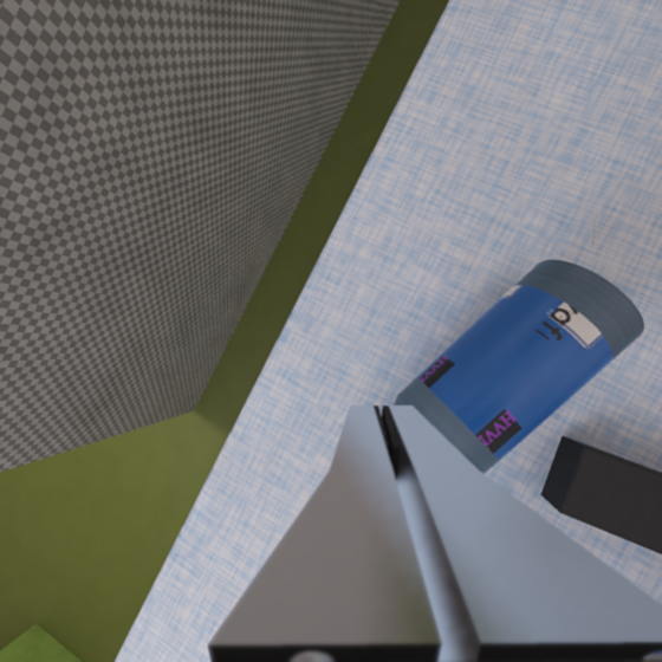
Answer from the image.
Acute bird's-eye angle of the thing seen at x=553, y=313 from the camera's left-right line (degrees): 44
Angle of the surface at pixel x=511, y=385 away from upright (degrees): 88
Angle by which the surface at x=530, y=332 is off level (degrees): 24
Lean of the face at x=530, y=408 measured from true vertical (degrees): 64
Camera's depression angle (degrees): 80
